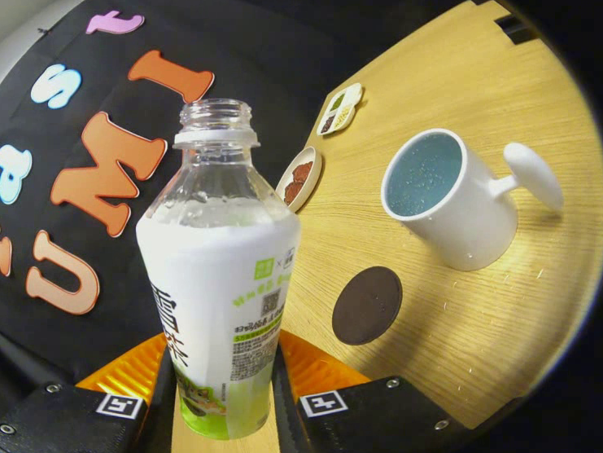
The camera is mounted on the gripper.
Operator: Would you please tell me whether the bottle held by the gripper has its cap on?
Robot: No, the bottle's cap is off and its mouth is open.
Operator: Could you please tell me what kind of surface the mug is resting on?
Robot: The mug is resting on a light wood-grain tabletop.
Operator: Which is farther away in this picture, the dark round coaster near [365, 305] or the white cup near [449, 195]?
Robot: That would be the dark round coaster.
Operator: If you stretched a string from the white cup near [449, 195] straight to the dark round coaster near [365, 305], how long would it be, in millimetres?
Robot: The distance is about 182 mm.
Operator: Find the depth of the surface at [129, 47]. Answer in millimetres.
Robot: Depth: 622 mm.
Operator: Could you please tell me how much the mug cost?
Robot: I'm sorry, but I can't tell the mug's price from this photo.
